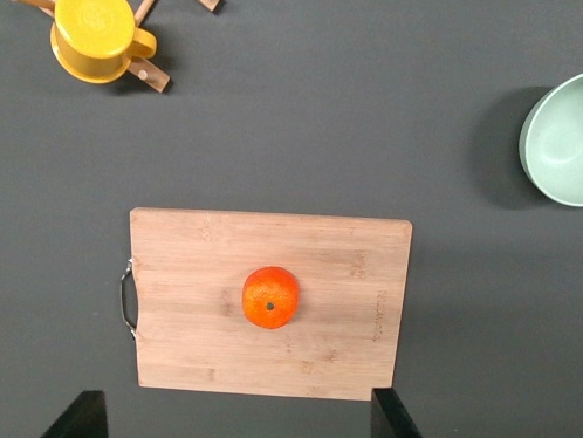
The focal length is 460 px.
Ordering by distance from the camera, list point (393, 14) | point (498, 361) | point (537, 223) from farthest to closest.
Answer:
point (498, 361), point (537, 223), point (393, 14)

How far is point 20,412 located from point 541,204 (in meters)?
0.73

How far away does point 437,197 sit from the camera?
21.14 inches

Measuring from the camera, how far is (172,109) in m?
0.52

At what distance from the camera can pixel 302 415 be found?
0.60 metres

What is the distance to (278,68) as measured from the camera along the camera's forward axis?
507mm

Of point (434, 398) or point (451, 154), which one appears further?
point (434, 398)

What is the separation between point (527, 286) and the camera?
1.839 ft

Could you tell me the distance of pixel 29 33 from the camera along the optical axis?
496 mm

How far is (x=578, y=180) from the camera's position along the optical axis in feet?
1.67

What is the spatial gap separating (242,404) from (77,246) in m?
0.30

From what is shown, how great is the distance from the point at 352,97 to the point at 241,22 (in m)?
0.14

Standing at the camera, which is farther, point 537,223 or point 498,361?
point 498,361

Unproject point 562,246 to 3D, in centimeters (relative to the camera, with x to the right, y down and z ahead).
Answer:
(32.1, 3.3, 55.1)

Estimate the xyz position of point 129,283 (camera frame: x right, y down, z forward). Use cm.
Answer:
(-20.3, 8.1, 55.5)

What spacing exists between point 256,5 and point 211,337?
388 mm

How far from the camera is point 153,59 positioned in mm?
503

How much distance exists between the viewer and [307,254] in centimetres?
53.7

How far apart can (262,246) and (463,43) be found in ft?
1.01

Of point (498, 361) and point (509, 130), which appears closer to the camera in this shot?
point (509, 130)

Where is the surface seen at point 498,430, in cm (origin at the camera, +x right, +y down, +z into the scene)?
(27.8, 28.4, 60.4)

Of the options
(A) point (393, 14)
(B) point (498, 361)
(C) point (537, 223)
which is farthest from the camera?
(B) point (498, 361)

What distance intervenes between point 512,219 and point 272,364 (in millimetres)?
339
